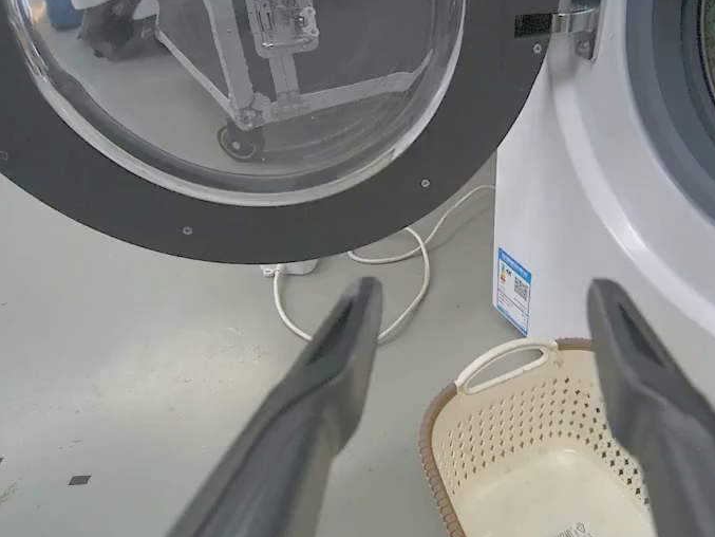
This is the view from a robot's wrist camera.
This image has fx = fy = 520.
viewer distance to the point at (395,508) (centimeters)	56.2
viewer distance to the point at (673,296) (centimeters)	41.4
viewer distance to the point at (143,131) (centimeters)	40.8
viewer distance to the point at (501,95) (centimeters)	43.6
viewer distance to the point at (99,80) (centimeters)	38.7
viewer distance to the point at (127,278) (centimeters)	97.9
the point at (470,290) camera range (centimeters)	82.1
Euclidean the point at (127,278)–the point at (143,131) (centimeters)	62.7
